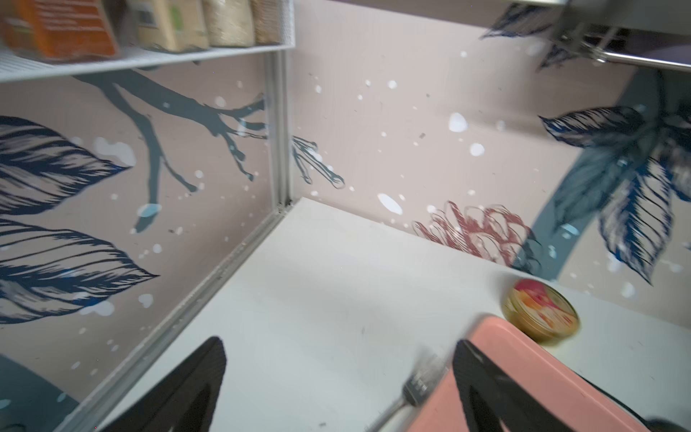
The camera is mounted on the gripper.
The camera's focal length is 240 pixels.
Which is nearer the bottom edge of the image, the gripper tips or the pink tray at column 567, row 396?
the pink tray at column 567, row 396
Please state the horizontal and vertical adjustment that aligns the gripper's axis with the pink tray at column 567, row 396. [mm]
right by 313 mm, then down by 278 mm
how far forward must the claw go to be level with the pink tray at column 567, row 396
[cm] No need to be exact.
about 13 cm
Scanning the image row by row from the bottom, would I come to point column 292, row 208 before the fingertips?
no
